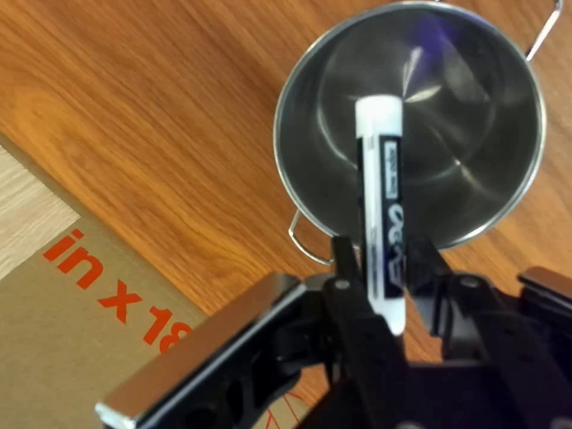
Depth of the black marker from the viewer? Reply in plain English.
Answer: The depth is 6.4 inches.
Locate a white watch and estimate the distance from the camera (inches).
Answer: This photo doesn't show any white watch.
Work out how far pixel x=479, y=25 is from the camera's viewpoint. Reply in plain English.
Answer: 6.8 inches or so.
